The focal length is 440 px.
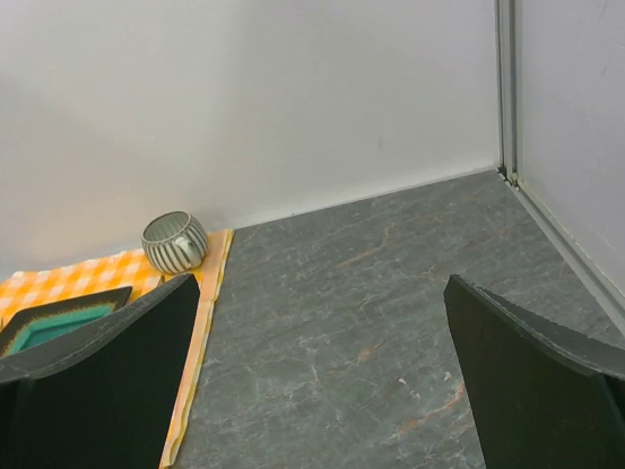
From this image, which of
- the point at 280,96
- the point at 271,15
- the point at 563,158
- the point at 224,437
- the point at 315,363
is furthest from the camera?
the point at 280,96

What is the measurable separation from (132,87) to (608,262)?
2.345 ft

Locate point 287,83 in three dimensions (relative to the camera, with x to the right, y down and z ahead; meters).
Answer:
(-0.039, -0.240, 0.693)

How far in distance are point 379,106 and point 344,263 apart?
26.9cm

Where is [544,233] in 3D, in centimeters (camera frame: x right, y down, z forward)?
(31.5, -0.2, 58.8)

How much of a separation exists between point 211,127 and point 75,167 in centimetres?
25.4

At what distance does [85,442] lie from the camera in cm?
8.4

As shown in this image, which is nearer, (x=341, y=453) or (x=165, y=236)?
(x=341, y=453)

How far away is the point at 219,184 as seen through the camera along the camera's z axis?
0.794 metres

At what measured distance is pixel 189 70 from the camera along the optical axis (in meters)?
0.679

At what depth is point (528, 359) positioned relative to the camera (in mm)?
90

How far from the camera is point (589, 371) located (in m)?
0.071

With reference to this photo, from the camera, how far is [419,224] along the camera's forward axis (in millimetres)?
678

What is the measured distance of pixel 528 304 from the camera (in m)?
0.505

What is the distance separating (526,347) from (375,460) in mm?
373

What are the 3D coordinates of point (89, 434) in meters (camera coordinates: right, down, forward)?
(-0.042, 0.038, 0.085)

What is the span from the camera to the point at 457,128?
2.433ft

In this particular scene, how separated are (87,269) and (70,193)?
142mm

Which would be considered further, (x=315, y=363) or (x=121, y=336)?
(x=315, y=363)

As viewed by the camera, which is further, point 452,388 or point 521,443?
point 452,388

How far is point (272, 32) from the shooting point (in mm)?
650

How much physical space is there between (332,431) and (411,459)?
0.083m

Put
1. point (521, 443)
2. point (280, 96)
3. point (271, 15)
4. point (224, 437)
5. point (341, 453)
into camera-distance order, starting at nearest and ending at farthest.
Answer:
point (521, 443) < point (341, 453) < point (224, 437) < point (271, 15) < point (280, 96)
